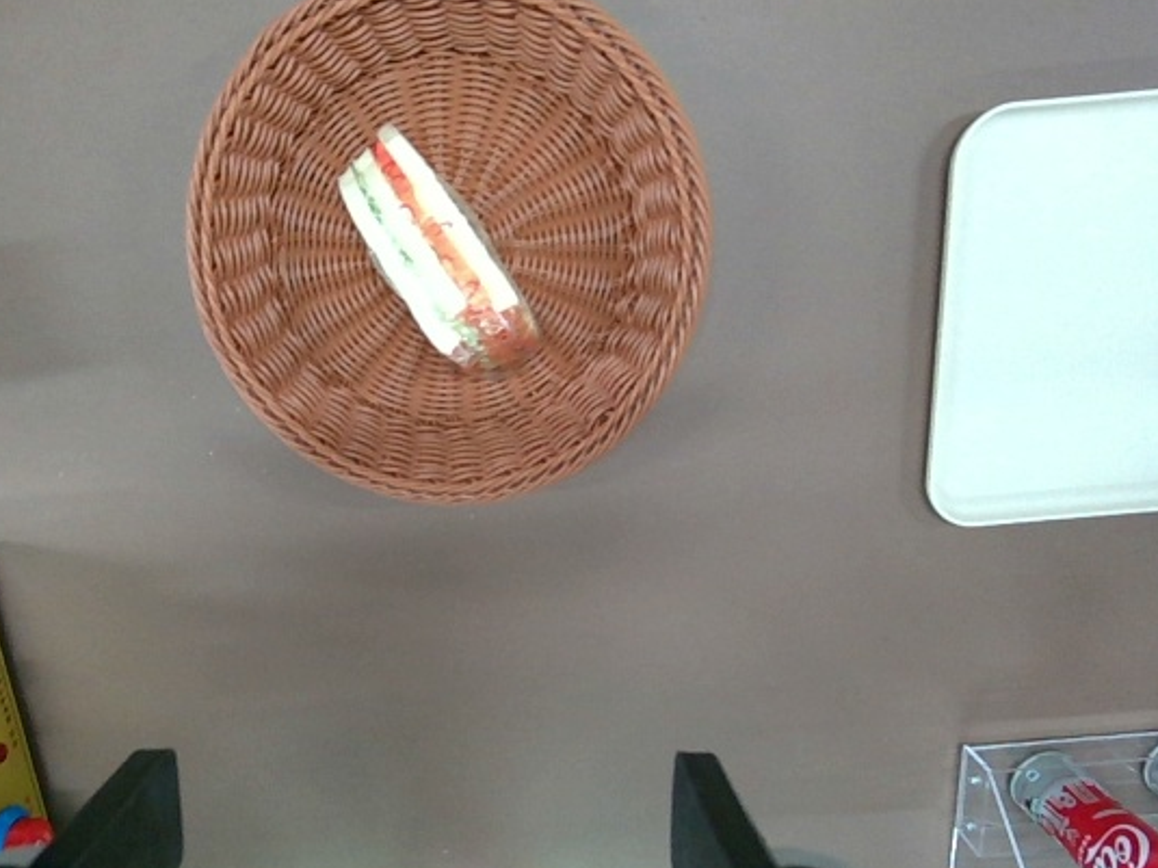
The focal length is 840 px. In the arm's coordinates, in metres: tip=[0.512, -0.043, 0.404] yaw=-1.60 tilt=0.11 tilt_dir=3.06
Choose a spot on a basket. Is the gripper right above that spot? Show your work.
Basket: pixel (299, 377)
Spot straight below the gripper: (475, 414)
Gap right in the picture ≈ -0.107 m
Gap up in the picture ≈ 0.027 m
Picture right, in the arm's axes = (cos(yaw), sin(yaw)) = (cos(-1.60), sin(-1.60)) = (-0.029, -1.000)
Picture up, in the arm's axes = (-sin(yaw), cos(yaw)) = (1.000, -0.029)
Move = gap right × picture right + gap up × picture up = -0.107 × (-0.029, -1.000) + 0.027 × (1.000, -0.029) = (0.030, 0.106) m
Goal = tip + move = (0.512, -0.043) + (0.030, 0.106) = (0.542, 0.063) m
Length of the move = √(0.030² + 0.106²) = 0.110 m
Lined up (within 0.02 m)? 0.110 ≥ 0.02, so no
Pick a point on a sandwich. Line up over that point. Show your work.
Sandwich: pixel (436, 252)
Spot straight below the gripper: (475, 414)
Gap right in the picture ≈ -0.016 m
Gap up in the picture ≈ 0.100 m
Picture right, in the arm's axes = (cos(yaw), sin(yaw)) = (cos(-1.60), sin(-1.60)) = (-0.029, -1.000)
Picture up, in the arm's axes = (-sin(yaw), cos(yaw)) = (1.000, -0.029)
Move = gap right × picture right + gap up × picture up = -0.016 × (-0.029, -1.000) + 0.100 × (1.000, -0.029) = (0.100, 0.013) m
Goal = tip + move = (0.512, -0.043) + (0.100, 0.013) = (0.612, -0.030) m
Length of the move = √(0.100² + 0.013²) = 0.101 m
Already lined up (within 0.02 m)? 0.101 ≥ 0.02, so no
